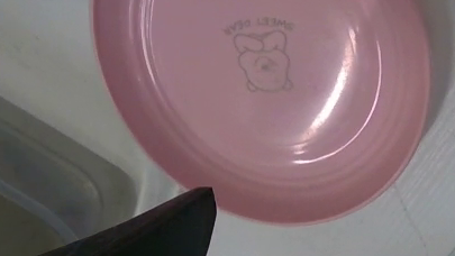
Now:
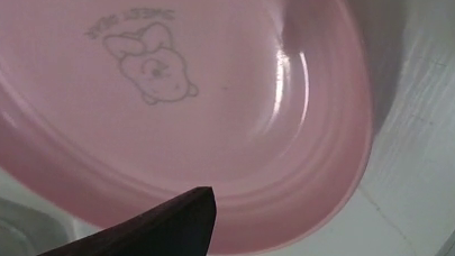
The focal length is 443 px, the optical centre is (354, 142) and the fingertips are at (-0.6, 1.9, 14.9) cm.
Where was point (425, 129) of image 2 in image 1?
out of view
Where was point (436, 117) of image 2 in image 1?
out of view
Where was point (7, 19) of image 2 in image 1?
[170, 11]
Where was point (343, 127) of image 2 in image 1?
[398, 129]
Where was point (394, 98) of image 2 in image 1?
[438, 115]
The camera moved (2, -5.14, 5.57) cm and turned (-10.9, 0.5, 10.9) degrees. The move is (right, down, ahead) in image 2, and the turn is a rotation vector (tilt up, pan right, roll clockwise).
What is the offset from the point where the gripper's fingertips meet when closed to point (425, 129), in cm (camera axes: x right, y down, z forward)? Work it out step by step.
In image 1: out of view, so can't triangulate
Estimated depth ≈ 19.2 cm
Right of the camera = (x - centre x) * depth / focal length = (425 - 354) * 19.2 / 443 = 3.1 cm
Down from the camera = (y - centre y) * depth / focal length = (129 - 142) * 19.2 / 443 = -0.6 cm
From the fingertips = (right, down, depth) - fingertips = (3.1, -0.6, 19.2) - (-0.6, 1.9, 14.9) = (3.7, -2.5, 4.3) cm
Between the fingers? no
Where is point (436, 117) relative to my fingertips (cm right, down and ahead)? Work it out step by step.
In image 1: out of view, so can't triangulate
Estimated depth ≈ 18.7 cm
Right of the camera = (x - centre x) * depth / focal length = (436 - 354) * 18.7 / 443 = 3.5 cm
Down from the camera = (y - centre y) * depth / focal length = (117 - 142) * 18.7 / 443 = -1.1 cm
From the fingertips = (right, down, depth) - fingertips = (3.5, -1.1, 18.7) - (-0.6, 1.9, 14.9) = (4.1, -3.0, 3.8) cm
Between the fingers? no
